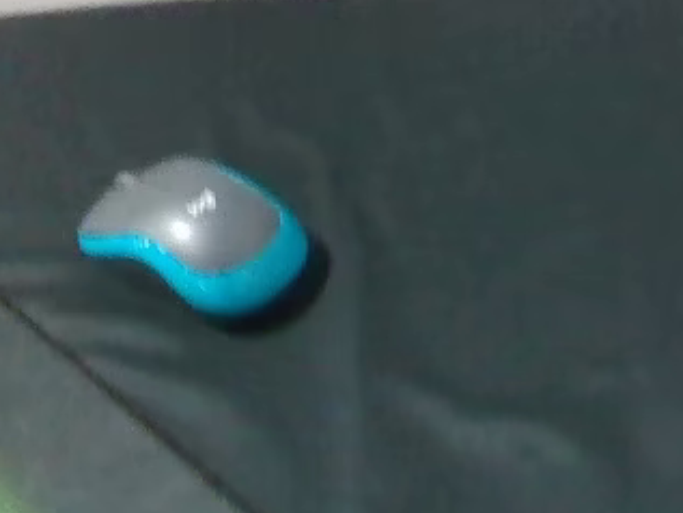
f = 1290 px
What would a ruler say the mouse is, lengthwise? about 8.1 cm
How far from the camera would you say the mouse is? about 46.5 cm
